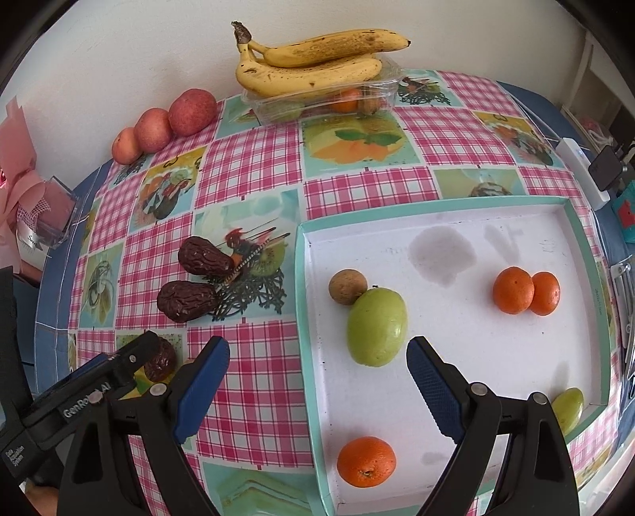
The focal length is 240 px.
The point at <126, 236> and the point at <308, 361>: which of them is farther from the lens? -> The point at <126, 236>, by depth.
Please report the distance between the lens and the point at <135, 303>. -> Around 21.6 centimeters.
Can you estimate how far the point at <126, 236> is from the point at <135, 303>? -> Close to 10.2 centimeters.
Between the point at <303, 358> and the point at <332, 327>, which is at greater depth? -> The point at <332, 327> is the more distant one.
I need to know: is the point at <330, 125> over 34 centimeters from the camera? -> nope
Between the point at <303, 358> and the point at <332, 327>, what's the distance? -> About 3.8 centimeters.
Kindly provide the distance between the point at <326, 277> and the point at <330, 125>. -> 18.3 centimeters or so.
